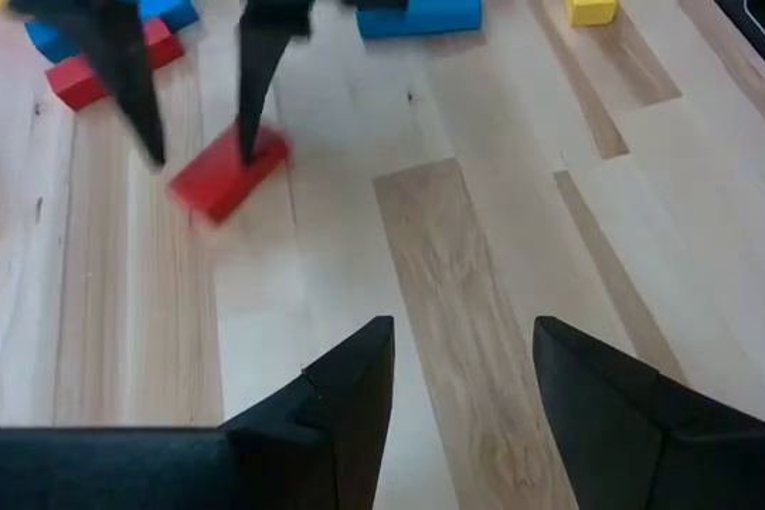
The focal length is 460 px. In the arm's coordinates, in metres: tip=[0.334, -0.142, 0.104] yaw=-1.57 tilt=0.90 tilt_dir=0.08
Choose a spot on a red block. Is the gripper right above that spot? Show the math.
Red block: at (75, 84)
Spot straight below the gripper: (471, 421)
Error right in the image ≈ -0.224 m
Error up in the image ≈ 0.187 m
Image right, in the arm's axes = (cos(yaw), sin(yaw)) = (cos(-1.57), sin(-1.57)) = (0.001, -1.000)
Image up, in the arm's axes = (-sin(yaw), cos(yaw)) = (1.000, 0.001)
Move = error right · image right + error up · image up = -0.224 · (0.001, -1.000) + 0.187 · (1.000, 0.001) = (0.187, 0.224) m
Goal = tip + move = (0.334, -0.142) + (0.187, 0.224) = (0.521, 0.082) m
Distance to move = √(0.187² + 0.224²) = 0.292 m
Lined up (within 0.02 m)? 0.292 ≥ 0.02, so no
